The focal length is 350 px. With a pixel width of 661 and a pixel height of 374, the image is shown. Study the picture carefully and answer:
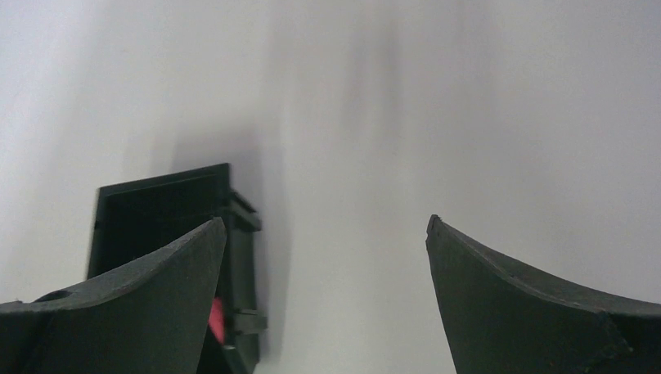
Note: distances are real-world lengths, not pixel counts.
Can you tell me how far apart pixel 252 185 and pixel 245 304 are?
0.124 m

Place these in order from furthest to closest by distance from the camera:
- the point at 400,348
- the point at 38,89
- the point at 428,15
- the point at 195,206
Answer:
the point at 38,89, the point at 428,15, the point at 195,206, the point at 400,348

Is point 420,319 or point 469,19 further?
point 469,19

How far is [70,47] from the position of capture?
475 millimetres

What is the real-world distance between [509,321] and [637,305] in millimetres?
25

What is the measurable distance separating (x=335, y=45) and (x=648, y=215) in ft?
1.101

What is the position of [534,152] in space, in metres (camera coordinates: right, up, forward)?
(0.186, 0.031, 0.321)

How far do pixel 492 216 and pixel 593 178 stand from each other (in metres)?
0.094

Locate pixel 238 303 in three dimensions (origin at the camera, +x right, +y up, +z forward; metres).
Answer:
(-0.067, -0.085, 0.256)

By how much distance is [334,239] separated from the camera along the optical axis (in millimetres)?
322

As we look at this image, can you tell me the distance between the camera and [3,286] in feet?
1.180

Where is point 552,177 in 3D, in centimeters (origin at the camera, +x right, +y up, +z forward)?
(19.6, 0.9, 31.0)

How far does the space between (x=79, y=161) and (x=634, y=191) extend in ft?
1.831

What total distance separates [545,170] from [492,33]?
0.530 ft

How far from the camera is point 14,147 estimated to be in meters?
0.426

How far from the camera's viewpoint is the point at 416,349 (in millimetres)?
279

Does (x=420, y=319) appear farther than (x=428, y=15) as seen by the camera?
No

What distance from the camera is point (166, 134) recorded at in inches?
15.57

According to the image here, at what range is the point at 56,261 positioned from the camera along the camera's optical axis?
360mm

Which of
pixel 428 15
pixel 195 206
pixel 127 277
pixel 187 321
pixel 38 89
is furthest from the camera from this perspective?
pixel 38 89

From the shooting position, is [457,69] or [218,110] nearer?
[457,69]

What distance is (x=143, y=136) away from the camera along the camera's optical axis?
1.313ft

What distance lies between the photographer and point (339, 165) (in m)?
0.347
